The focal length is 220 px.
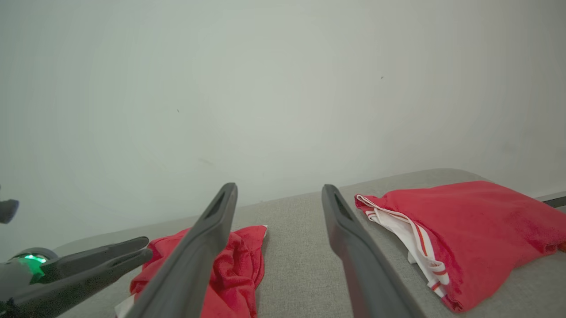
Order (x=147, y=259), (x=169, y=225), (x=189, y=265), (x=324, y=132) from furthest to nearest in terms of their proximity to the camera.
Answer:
(x=324, y=132) > (x=169, y=225) > (x=147, y=259) > (x=189, y=265)

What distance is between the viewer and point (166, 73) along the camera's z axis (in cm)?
59.1

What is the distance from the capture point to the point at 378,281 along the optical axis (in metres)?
0.06

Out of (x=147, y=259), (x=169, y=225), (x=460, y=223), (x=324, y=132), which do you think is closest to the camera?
(x=147, y=259)

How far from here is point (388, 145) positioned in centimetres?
61.8

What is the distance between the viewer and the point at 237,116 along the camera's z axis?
61.7cm

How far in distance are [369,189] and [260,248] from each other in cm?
25.1

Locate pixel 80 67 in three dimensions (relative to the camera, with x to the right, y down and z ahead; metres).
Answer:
(-0.575, -0.305, 0.599)

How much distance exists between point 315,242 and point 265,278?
0.277 feet

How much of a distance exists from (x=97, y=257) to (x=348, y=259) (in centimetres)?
23.0

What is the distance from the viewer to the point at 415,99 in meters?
0.57

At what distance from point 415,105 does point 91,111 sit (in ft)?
3.04

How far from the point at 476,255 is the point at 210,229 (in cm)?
26.3

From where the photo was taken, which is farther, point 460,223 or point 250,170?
point 250,170

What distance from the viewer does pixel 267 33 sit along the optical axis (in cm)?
54.6

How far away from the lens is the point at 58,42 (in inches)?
22.79

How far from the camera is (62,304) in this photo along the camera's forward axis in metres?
0.14

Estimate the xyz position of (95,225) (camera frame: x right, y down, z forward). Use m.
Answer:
(-0.684, 0.184, 0.779)

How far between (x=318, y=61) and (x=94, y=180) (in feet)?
2.62

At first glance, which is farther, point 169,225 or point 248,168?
point 248,168

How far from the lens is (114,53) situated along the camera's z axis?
58.2 cm

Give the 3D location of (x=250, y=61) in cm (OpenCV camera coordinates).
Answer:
(-8.5, -29.7, 57.0)

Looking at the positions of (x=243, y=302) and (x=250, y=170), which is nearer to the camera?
(x=243, y=302)
